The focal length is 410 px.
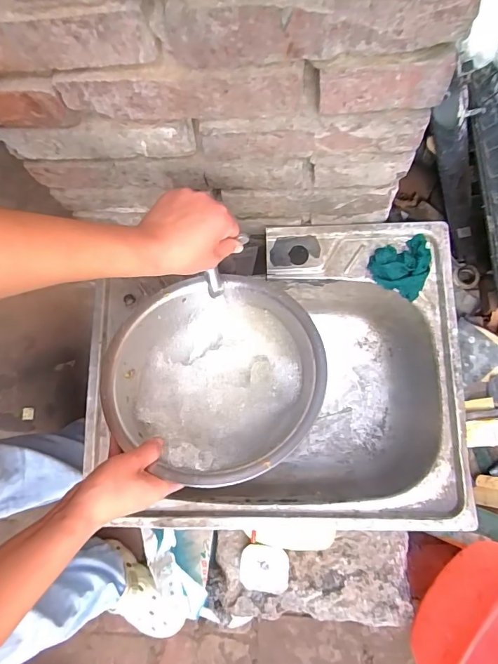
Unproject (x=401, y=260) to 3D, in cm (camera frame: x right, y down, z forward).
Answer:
(22.1, -10.3, 60.0)

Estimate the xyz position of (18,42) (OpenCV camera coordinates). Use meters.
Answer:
(-0.203, -0.255, 0.365)

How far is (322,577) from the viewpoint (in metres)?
0.79

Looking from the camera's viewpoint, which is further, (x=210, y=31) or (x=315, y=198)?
(x=315, y=198)

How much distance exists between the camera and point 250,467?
432 millimetres

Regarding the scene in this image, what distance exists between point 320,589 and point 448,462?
418 millimetres

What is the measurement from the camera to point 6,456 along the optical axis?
682mm

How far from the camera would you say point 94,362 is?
620 mm

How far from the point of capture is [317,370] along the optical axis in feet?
1.58

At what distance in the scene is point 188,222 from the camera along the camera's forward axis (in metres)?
0.40

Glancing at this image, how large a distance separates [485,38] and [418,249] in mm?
265

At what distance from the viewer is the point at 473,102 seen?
54.5 cm

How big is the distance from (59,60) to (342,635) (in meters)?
1.13

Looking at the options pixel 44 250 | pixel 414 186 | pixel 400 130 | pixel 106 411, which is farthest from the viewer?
pixel 414 186

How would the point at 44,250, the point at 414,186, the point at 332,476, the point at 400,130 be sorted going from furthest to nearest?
the point at 414,186 > the point at 332,476 > the point at 400,130 > the point at 44,250

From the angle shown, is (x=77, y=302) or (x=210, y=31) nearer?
(x=210, y=31)

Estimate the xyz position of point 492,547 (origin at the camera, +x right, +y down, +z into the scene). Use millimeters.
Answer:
(463, 409, 788)

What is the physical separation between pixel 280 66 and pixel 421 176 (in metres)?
0.86

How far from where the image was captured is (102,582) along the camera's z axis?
2.870ft

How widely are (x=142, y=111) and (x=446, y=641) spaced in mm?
902

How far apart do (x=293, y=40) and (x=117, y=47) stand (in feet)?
0.50

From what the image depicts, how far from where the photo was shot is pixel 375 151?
0.47 m

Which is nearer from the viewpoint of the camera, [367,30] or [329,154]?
[367,30]
